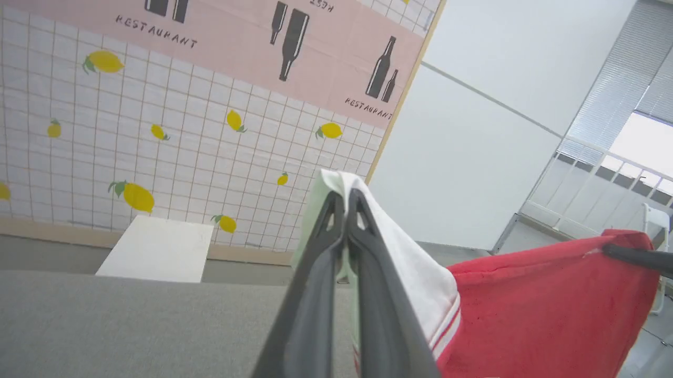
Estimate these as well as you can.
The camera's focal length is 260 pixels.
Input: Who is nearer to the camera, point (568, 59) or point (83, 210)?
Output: Point (83, 210) is in front.
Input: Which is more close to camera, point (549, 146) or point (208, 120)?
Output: Point (208, 120) is closest.
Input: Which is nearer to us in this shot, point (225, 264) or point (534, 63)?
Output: Point (225, 264) sits closer.
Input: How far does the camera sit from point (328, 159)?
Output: 86.0cm from the camera.
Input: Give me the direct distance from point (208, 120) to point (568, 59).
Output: They're about 168.5cm apart.
